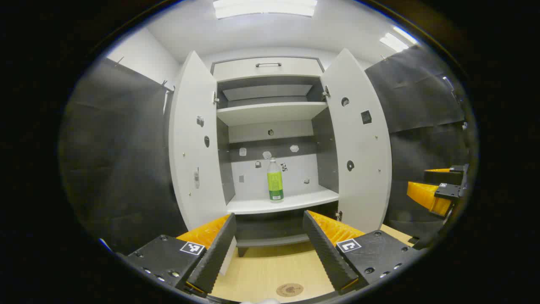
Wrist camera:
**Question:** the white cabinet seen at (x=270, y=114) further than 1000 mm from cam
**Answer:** No

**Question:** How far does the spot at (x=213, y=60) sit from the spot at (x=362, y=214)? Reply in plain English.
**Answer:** distance from the spot at (x=362, y=214) to the spot at (x=213, y=60) is roughly 2162 mm

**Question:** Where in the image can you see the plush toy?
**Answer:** I can't answer that: there isn't a plush toy in the photo.

